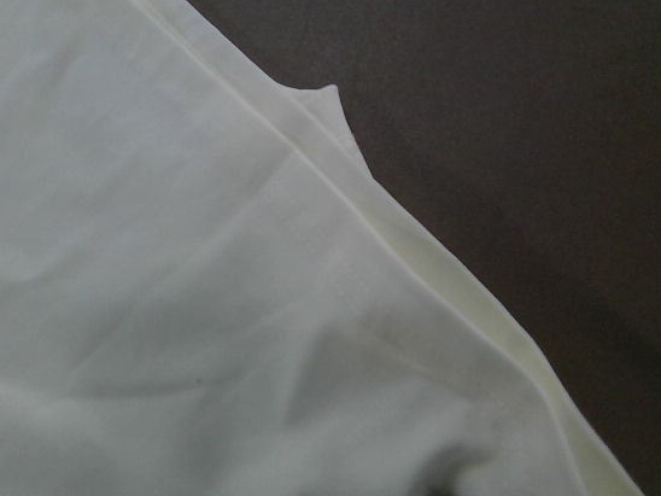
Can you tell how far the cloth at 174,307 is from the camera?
7.3 in.
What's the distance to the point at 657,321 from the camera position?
6.0 in.
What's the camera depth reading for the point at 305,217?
7.1 in.
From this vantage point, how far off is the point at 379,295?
6.6 in.
